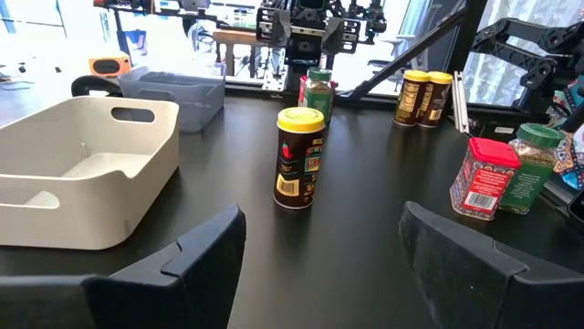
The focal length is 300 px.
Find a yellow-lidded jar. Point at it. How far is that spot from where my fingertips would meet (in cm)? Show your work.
Where the fingertips would meet: at (322, 219), depth ≈ 11.0 cm
Yellow-lidded jar: at (301, 120), depth ≈ 31.3 cm
Forward = object depth - fingertip depth = 31.3 - 11.0 = 20.3 cm
Right of the fingertips ≈ -0.3 cm
Down from the fingertips ≈ -6.9 cm
Total distance = √(forward² + right² + down²) = √(20.3² + (-0.3)² + (-6.9)²) = 21.4 cm
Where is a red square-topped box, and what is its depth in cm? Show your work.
Location: (491, 164)
Edges: (469, 216), (499, 142)
Apparent size = √((499 - 469)² + (216 - 142)²) = 80 px
True size ≈ 9.7 cm
Distance = focal length · true size / apparent size = 300 · 9.7 / 80 = 36.4 cm
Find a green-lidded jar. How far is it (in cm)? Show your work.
Location: (319, 87)
Edges: (304, 93), (331, 97)
Apparent size = √((331 - 304)² + (97 - 93)²) = 27 px
True size ≈ 5.2 cm
Distance = focal length · true size / apparent size = 300 · 5.2 / 27 = 57.8 cm
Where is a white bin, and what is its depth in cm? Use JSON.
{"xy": [89, 164], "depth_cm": 41.0}
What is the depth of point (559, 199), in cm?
41.9
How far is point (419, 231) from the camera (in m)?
0.09
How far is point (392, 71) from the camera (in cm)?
69.7
